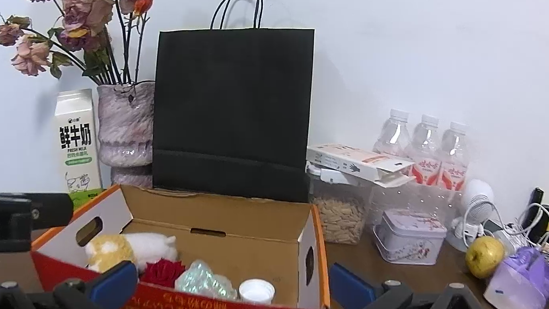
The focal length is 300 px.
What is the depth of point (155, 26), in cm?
51.1
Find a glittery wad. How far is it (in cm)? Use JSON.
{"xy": [203, 278], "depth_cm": 28.1}
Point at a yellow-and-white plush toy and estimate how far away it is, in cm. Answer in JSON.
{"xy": [125, 249], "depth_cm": 33.7}
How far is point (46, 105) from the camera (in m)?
0.650
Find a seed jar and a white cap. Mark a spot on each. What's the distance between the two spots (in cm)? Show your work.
Seed jar: pixel (338, 218), depth ≈ 44.7 cm
White cap: pixel (256, 291), depth ≈ 32.9 cm
Difference in the image plane ≈ 15.7 cm
Depth difference = 44.7 − 32.9 = 11.8 cm
Straight-line distance = √(difference in the image plane² + depth difference²) = √(15.7² + 11.8²) = 19.6 cm
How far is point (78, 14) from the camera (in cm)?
32.6
